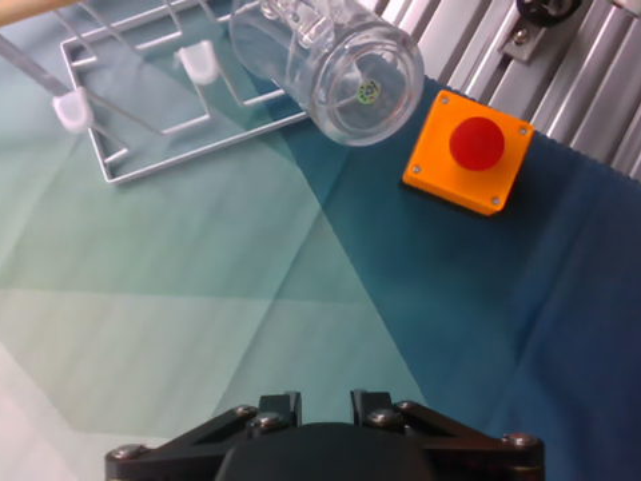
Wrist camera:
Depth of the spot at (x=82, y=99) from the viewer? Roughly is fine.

37 centimetres

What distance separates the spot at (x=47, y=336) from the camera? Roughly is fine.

52 centimetres

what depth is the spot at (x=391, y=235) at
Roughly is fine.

52 centimetres

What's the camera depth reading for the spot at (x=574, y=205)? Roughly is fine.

52 centimetres

